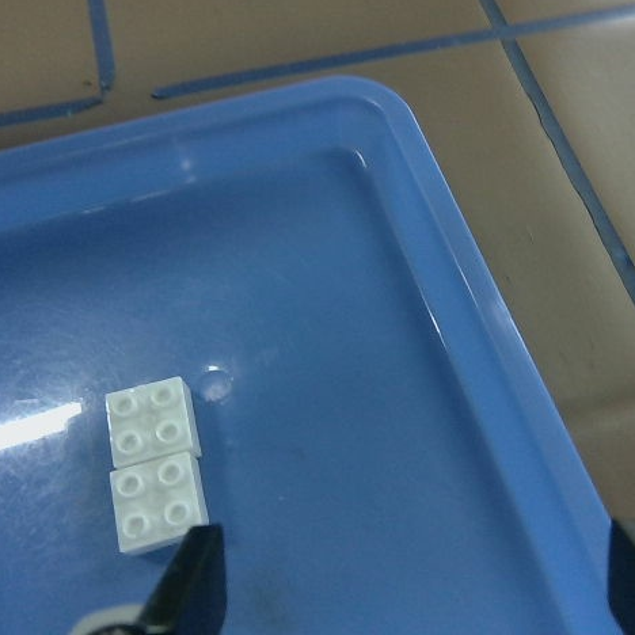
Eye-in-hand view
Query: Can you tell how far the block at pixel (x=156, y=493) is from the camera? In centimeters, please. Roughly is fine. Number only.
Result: 25
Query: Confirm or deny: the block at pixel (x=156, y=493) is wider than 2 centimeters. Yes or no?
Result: yes
